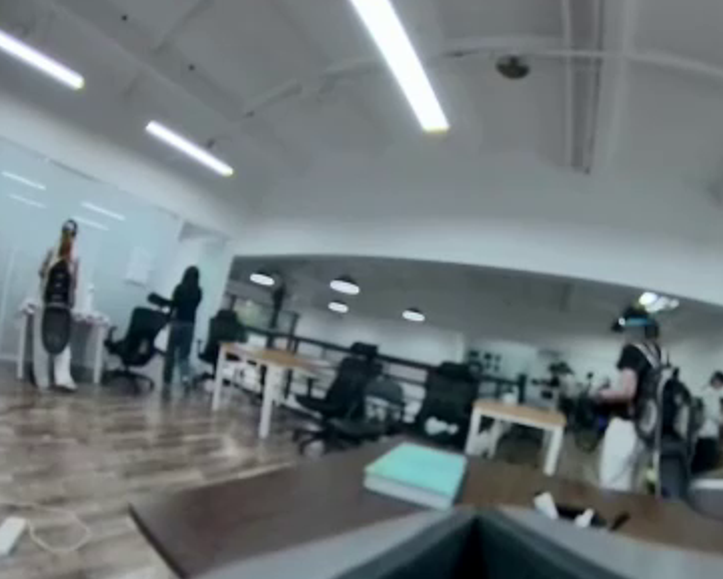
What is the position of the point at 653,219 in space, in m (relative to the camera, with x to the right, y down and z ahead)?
(2.768, -0.895, 2.110)

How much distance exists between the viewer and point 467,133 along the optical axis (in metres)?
3.273

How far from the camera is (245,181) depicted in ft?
18.053

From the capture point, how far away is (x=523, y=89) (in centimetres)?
240.3

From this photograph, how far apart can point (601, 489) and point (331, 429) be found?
2.339 meters

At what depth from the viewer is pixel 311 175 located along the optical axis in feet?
16.310

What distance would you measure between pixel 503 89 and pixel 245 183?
14.411 ft

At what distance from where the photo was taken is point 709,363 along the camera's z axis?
92.65 inches

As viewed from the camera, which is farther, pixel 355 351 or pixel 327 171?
pixel 327 171

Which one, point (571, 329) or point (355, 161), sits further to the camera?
point (355, 161)

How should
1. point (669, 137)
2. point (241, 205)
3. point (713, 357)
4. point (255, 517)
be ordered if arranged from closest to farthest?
1. point (255, 517)
2. point (669, 137)
3. point (713, 357)
4. point (241, 205)

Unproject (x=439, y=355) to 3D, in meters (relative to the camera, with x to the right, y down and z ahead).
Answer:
(1.163, 1.000, 4.457)

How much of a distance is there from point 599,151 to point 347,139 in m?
3.179

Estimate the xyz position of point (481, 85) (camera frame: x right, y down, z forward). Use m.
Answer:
(0.988, -2.041, 2.615)

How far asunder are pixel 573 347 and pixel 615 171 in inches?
97.82

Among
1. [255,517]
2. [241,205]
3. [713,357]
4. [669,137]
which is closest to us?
[255,517]

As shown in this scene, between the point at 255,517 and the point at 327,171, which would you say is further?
the point at 327,171

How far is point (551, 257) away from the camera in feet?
8.492

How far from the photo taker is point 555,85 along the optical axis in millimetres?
2179

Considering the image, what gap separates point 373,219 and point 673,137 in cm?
341.2

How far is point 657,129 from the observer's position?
5.969ft

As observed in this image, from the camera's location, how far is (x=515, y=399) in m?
2.970

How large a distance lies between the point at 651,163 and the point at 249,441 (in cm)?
487.5
